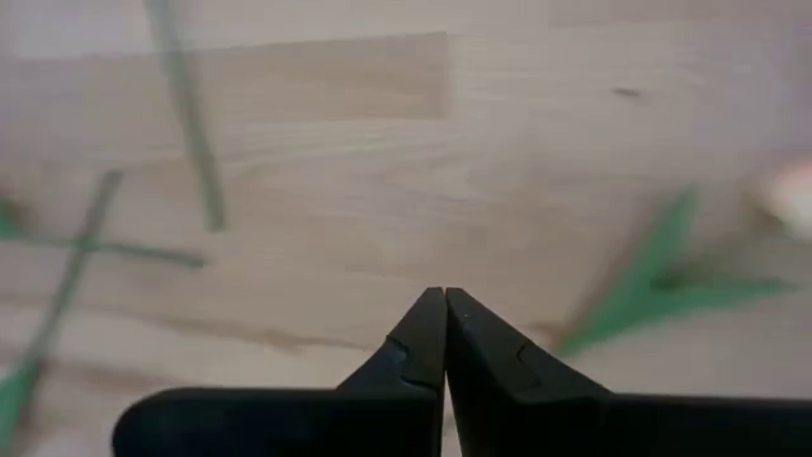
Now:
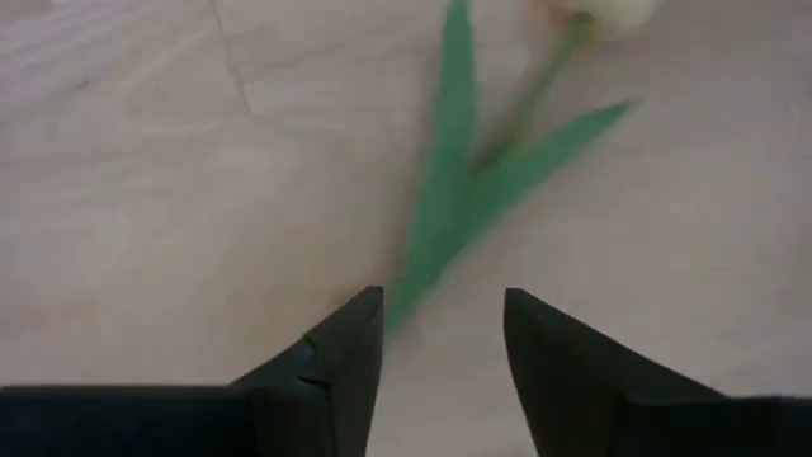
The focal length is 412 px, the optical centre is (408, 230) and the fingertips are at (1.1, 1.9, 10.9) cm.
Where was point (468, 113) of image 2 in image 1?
[670, 250]
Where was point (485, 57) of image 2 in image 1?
[701, 222]
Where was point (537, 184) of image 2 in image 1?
[700, 308]
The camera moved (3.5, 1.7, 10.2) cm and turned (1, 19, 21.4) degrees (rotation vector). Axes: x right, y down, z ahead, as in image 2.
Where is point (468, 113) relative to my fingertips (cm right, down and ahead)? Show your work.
In image 1: (670, 250)
Lens distortion: small
With the camera's turn undone = (670, 250) rotated by (-1, -19, -21.4) degrees = (501, 193)
Shift in y = 193 - 113 = 80 px
Pixels from centre = 193 - 230 = -37 px
Depth = (focal length × move down - pixels from centre × move ahead) / shift = (412 × 1.7 - (-37) × 10.2) / 80 = (700.4 - (-377.4)) / 80 = 1077.8 / 80 = 13.5 cm
Right of the camera = (x - centre x) × depth / focal length = (468 - 408) × 13.5 / 412 = 2.0 cm
Down from the camera = (y - centre y) × depth / focal length = (113 - 230) × 13.5 / 412 = -3.8 cm
From the fingertips = (right, down, depth) - fingertips = (2.0, -3.8, 13.5) - (1.1, 1.9, 10.9) = (0.9, -5.7, 2.6) cm
Between the fingers? no
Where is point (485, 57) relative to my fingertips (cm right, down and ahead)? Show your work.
In image 1: (701, 222)
Lens distortion: small
With the camera's turn undone = (701, 222) rotated by (-1, -19, -21.4) degrees = (514, 162)
Shift in y = 162 - 57 = 105 px
Pixels from centre = 162 - 230 = -68 px
Depth = (focal length × move down - pixels from centre × move ahead) / shift = (412 × 1.7 - (-68) × 10.2) / 105 = (700.4 - (-693.6)) / 105 = 1394 / 105 = 13.3 cm
Right of the camera = (x - centre x) × depth / focal length = (485 - 408) × 13.3 / 412 = 2.5 cm
Down from the camera = (y - centre y) × depth / focal length = (57 - 230) × 13.3 / 412 = -5.6 cm
From the fingertips = (right, down, depth) - fingertips = (2.5, -5.6, 13.3) - (1.1, 1.9, 10.9) = (1.4, -7.5, 2.4) cm
Between the fingers? no
